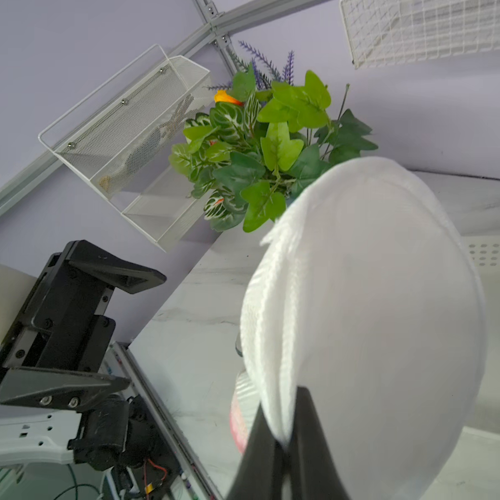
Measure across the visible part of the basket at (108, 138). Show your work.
Real size ≈ 32.2 cm
Opposite edges: (100, 196), (209, 75)
Size in pixels = √((209 - 100)² + (196 - 75)²) = 163 px
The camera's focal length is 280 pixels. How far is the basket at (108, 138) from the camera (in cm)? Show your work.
Distance from the camera = focal length × real size / size in pixels = 280 × 32.2 / 163 = 55.3 cm
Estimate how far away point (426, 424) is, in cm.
11.9
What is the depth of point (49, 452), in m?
0.413
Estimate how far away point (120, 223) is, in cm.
69.4
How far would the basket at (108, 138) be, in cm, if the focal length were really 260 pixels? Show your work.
Distance from the camera = focal length × real size / size in pixels = 260 × 32.2 / 163 = 51.4 cm
